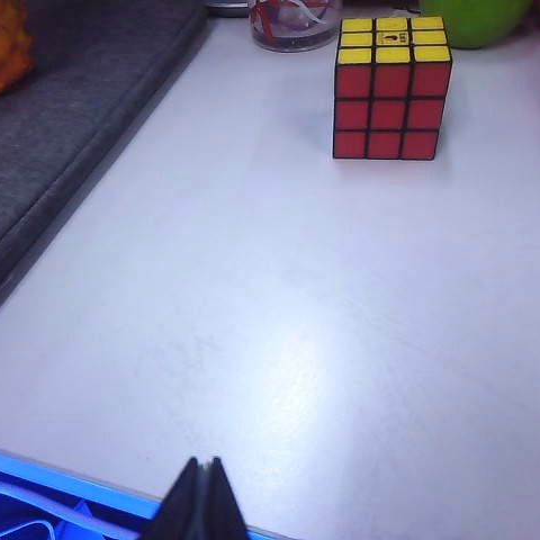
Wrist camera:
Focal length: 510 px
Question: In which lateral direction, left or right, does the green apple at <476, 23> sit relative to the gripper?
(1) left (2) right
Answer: 2

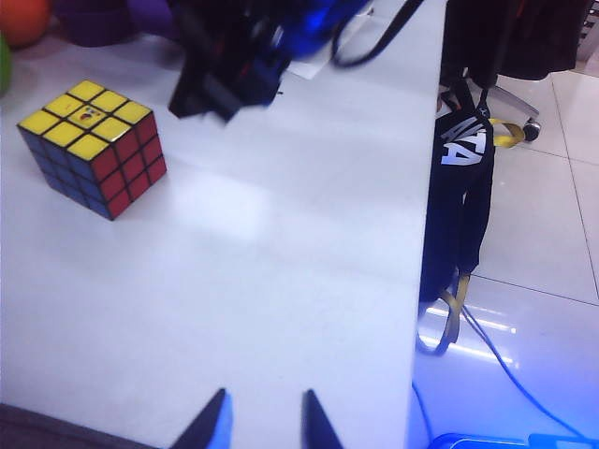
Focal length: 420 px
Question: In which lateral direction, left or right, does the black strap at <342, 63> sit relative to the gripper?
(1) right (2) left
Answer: 1

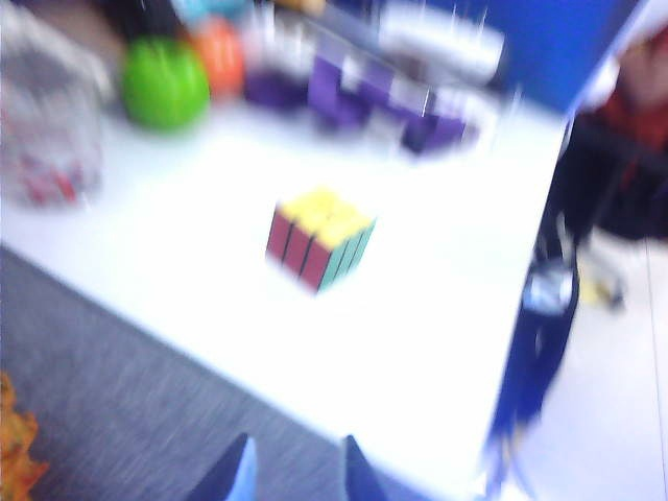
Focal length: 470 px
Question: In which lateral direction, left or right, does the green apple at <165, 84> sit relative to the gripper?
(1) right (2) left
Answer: 2

